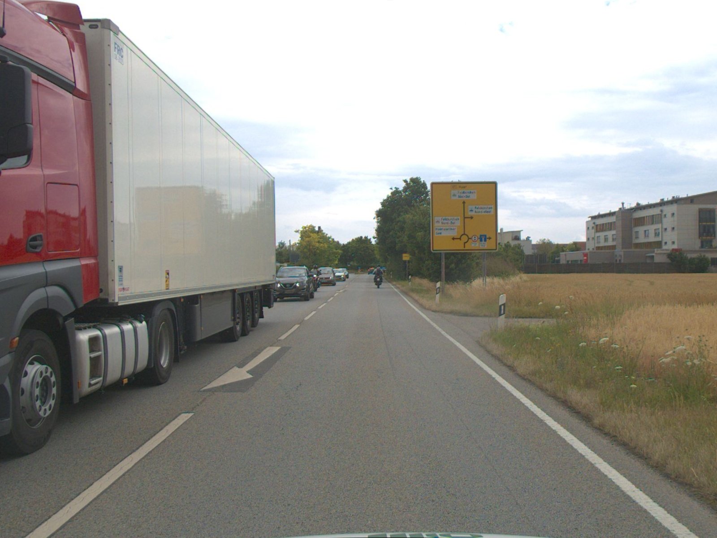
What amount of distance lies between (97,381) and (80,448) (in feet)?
4.48

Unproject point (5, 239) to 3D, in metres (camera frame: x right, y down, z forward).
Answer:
(-2.73, -0.22, 5.71)

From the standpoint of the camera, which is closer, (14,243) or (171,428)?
(14,243)

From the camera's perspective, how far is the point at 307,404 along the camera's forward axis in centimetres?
816

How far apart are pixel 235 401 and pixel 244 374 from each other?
82.2 inches

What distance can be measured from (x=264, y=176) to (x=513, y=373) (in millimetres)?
10361

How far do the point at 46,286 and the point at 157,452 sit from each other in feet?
5.37

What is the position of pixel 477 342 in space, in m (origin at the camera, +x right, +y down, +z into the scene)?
(2.46, 1.45, 14.91)

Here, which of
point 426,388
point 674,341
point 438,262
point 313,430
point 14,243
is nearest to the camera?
point 14,243

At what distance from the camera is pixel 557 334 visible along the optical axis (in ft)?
45.0

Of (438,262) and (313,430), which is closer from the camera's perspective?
(313,430)

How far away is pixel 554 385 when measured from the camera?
358 inches

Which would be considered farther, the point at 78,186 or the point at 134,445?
the point at 78,186

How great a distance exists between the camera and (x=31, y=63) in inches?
248

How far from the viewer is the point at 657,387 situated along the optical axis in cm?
835

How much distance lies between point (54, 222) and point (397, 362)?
257 inches

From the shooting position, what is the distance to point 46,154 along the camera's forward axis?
19.3 ft

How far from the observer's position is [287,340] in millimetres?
15083

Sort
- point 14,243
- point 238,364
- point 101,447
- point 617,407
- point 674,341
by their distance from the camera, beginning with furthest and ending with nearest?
point 238,364
point 674,341
point 617,407
point 101,447
point 14,243

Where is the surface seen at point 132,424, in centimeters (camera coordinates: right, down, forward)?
(-221, 144, 717)

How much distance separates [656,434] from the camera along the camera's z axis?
242 inches

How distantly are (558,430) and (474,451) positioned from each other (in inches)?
47.1

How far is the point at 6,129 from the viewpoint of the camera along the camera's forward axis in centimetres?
678
